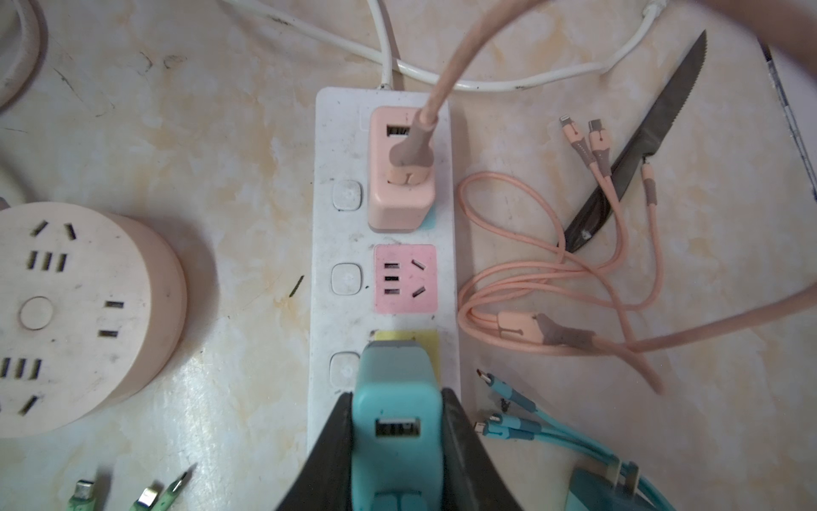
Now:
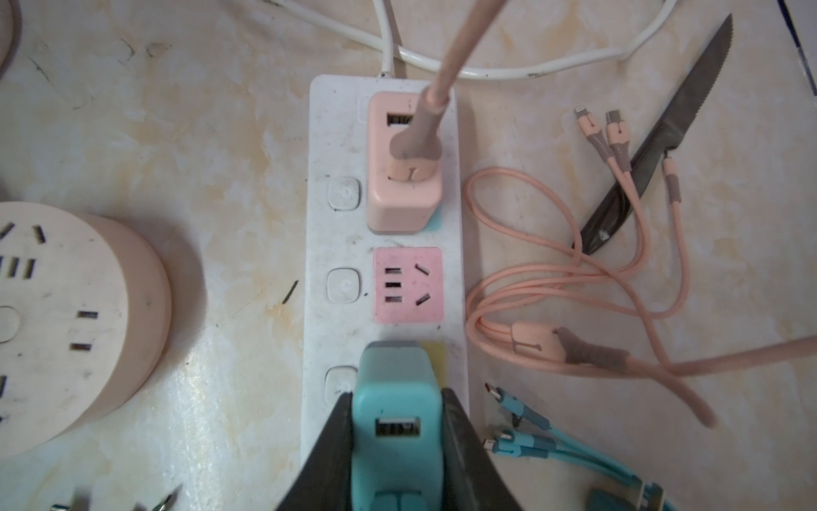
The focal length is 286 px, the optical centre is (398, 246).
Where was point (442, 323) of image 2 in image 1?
[436, 313]
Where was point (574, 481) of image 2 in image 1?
[558, 461]
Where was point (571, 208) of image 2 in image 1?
[556, 210]
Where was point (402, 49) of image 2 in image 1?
[400, 62]
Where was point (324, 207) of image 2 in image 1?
[329, 207]
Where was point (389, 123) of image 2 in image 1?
[389, 133]
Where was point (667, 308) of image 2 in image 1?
[642, 301]
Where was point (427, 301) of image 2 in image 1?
[423, 293]
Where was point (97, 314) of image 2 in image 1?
[123, 304]
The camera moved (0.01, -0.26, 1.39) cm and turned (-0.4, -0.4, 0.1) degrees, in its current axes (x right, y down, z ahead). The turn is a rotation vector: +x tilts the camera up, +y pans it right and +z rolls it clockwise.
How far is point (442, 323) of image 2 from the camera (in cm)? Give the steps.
Match in image 1: (436, 313)
Lens distortion: small
Corrected for the turn = (436, 313) rotated by (0.4, 0.4, -0.1) degrees = (438, 311)
Shift in y = 311 − 323 = -12 px
Pixels from centre = 311 − 246 = 65 px
Depth = (focal length × move down − pixels from centre × move ahead) ÷ shift = (286 × (-0.26) − 65 × 1.39) ÷ (-12) = (-74.36 − 90.35) ÷ (-12) = -164.71 ÷ (-12) = 13.7 cm
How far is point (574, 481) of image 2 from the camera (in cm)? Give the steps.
Match in image 1: (558, 461)
Lens distortion: small, but non-square pixels can throw off triangulation
Estimated depth ≈ 16.5 cm
